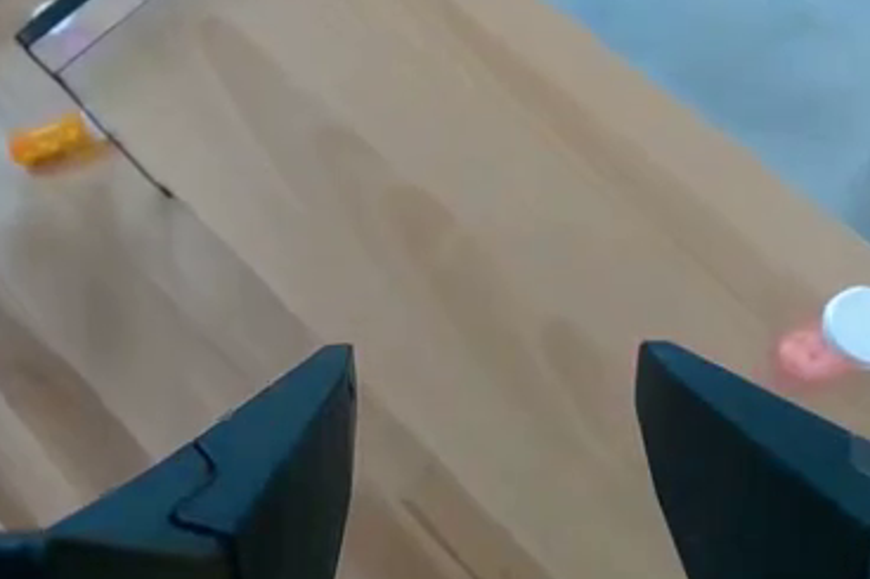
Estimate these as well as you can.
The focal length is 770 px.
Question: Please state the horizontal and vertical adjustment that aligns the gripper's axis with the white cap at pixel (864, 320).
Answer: 133 millimetres right and 60 millimetres down

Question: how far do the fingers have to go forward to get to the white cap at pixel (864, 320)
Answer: 136 millimetres

